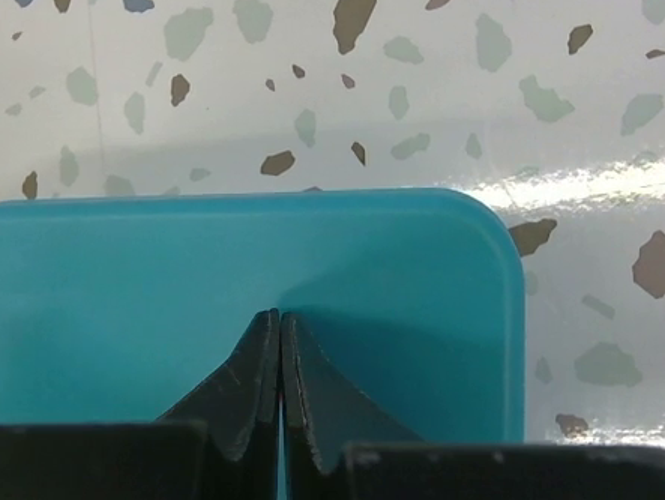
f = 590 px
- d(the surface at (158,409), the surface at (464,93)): 144 mm
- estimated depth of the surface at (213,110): 230 mm
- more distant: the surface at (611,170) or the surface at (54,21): the surface at (54,21)
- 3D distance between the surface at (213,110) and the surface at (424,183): 87 mm
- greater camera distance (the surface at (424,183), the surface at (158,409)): the surface at (424,183)
